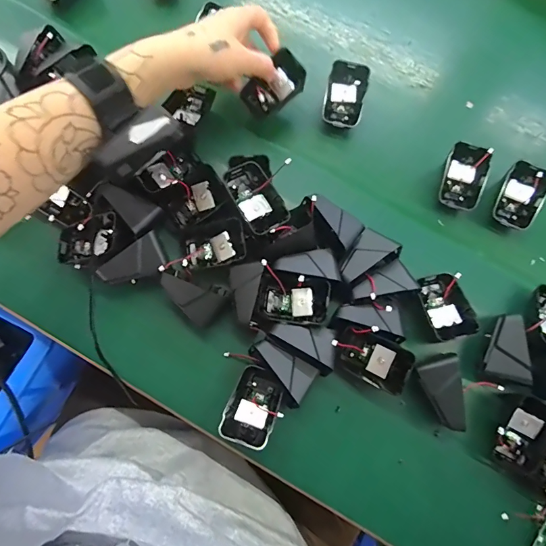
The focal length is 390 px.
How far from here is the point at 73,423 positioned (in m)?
0.480

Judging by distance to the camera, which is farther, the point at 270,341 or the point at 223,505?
the point at 223,505

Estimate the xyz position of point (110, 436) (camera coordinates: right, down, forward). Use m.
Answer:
(-0.183, 0.185, 0.439)

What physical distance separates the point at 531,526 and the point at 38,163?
0.525 meters

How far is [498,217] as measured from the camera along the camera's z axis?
424 mm

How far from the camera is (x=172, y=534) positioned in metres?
0.340

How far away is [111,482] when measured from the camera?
0.366 meters

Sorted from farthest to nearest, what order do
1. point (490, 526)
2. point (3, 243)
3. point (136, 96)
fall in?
1. point (3, 243)
2. point (490, 526)
3. point (136, 96)

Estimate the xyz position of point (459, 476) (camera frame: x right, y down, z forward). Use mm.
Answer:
(181, 196, 376)

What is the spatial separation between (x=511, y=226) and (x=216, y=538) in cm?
43.7

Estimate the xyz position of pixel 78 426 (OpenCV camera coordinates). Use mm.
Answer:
(-236, 186, 474)

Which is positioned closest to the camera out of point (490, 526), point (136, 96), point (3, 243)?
point (136, 96)

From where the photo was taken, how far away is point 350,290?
0.372 m

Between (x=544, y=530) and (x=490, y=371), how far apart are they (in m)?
0.153

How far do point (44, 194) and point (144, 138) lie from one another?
8.9 cm

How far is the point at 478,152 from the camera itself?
16.31 inches

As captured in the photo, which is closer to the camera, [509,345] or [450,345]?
[509,345]

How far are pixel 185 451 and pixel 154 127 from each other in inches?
13.45

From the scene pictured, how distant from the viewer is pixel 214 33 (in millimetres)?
348

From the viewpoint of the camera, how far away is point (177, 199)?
1.359ft

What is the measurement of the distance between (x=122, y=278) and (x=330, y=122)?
0.936ft

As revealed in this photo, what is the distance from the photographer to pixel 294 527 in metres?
0.430
